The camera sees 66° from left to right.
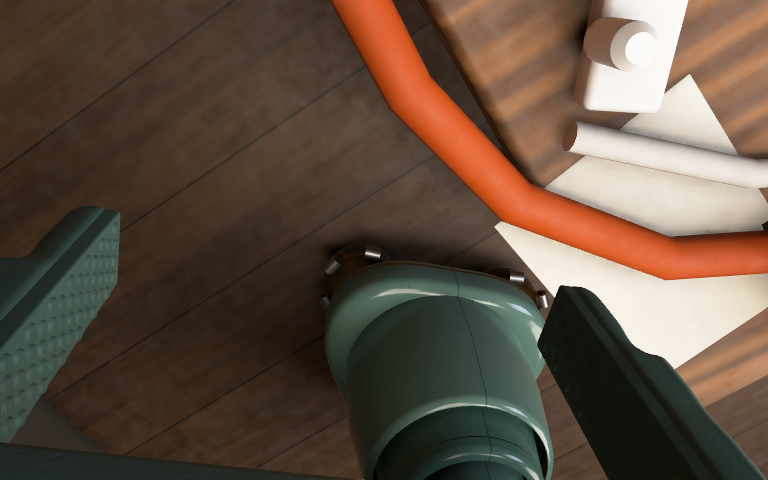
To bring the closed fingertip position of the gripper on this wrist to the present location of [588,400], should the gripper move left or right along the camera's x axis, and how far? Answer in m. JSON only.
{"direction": "right", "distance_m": 0.056}

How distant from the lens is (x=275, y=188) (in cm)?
129.3

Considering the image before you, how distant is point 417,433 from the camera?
2.956 feet

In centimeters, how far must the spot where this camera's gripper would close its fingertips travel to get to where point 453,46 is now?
40.6

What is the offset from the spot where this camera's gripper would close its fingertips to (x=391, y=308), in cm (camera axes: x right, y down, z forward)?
(2.4, 12.0, 98.3)

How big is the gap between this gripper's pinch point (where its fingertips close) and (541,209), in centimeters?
41.5

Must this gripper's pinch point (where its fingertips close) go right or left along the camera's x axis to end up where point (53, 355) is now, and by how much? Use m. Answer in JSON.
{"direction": "left", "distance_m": 0.052}

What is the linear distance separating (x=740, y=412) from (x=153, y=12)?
179.2 cm

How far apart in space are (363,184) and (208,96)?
0.37 meters

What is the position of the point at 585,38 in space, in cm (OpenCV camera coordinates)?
(16.2, -16.2, 47.4)

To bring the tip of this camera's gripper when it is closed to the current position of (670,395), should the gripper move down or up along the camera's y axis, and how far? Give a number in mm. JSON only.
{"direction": "down", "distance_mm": 20}

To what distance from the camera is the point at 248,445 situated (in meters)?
1.57

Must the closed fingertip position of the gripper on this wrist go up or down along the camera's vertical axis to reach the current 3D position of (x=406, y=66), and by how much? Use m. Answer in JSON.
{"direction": "up", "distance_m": 0.151}

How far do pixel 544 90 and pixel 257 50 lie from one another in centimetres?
79.7

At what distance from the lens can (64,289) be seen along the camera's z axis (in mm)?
111

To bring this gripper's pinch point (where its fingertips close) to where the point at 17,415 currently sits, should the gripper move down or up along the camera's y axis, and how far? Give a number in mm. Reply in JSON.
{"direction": "down", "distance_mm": 18}

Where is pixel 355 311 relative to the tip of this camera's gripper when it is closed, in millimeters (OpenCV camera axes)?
(-45, 126, 984)

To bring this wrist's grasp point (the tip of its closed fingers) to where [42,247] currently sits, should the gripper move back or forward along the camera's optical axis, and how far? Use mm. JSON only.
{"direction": "back", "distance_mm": 35}

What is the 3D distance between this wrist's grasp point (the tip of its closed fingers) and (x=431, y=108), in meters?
0.36

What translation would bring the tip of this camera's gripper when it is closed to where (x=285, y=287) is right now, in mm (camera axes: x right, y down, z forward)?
(-222, 101, 1241)
